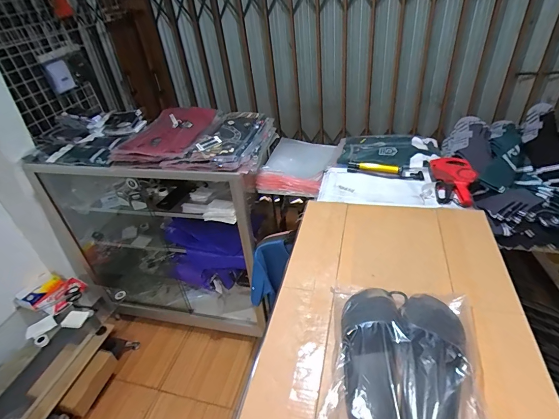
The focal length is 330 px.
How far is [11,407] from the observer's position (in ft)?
4.530

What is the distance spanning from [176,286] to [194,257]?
39.2cm

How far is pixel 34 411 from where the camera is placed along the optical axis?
1.284 metres

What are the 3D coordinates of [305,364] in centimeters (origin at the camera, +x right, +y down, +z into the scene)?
(5.1, 30.0, 63.1)

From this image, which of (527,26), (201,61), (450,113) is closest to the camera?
(527,26)

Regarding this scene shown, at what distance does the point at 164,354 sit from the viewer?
173.0 centimetres

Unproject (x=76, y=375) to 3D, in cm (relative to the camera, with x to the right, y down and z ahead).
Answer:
(-88.2, 72.0, 140.9)

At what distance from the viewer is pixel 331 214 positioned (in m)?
0.971

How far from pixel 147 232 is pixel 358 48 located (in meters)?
1.784

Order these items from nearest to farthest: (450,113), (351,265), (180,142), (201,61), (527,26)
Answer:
1. (351,265)
2. (180,142)
3. (527,26)
4. (450,113)
5. (201,61)

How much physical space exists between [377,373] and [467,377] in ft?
0.468

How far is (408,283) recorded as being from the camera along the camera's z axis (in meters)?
0.747

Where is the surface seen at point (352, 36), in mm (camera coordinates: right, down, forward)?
(444, -1056, 1991)

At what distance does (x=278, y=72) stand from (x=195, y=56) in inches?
26.40

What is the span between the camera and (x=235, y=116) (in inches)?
53.66

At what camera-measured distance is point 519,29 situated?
67.30 inches

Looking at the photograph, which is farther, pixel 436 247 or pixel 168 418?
pixel 168 418

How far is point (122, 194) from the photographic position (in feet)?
4.746

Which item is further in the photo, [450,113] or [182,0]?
[182,0]

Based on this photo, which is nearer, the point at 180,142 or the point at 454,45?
the point at 180,142

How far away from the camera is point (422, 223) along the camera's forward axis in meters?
0.927

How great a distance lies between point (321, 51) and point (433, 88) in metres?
0.734

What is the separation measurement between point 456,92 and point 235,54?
1495mm
